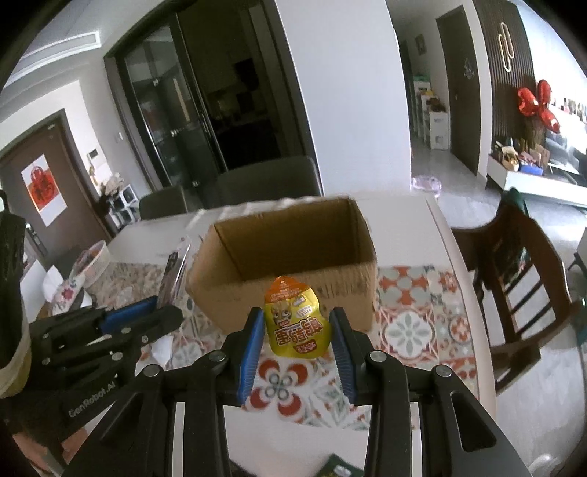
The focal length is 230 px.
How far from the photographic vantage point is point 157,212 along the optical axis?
0.903m

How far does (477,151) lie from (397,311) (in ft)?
8.771

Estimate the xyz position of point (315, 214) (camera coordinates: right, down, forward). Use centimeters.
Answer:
(2.9, -5.9, 34.3)

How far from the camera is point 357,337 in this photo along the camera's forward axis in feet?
0.290

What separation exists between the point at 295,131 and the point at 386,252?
1245mm

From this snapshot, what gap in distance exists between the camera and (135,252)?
2.351 feet

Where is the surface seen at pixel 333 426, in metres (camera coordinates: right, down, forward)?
(0.046, 0.220, 0.221)

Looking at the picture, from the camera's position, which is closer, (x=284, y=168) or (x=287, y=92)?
(x=284, y=168)

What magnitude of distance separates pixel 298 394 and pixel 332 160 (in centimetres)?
130.9

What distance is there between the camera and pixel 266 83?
4.053 ft

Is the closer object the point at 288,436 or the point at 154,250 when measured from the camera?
the point at 288,436

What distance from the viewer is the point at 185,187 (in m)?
1.819

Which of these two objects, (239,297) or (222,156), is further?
(222,156)

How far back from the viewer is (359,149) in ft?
3.999

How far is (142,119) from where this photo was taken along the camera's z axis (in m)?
1.347

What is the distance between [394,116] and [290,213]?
1.136 metres

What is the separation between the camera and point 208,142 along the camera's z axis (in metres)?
1.474
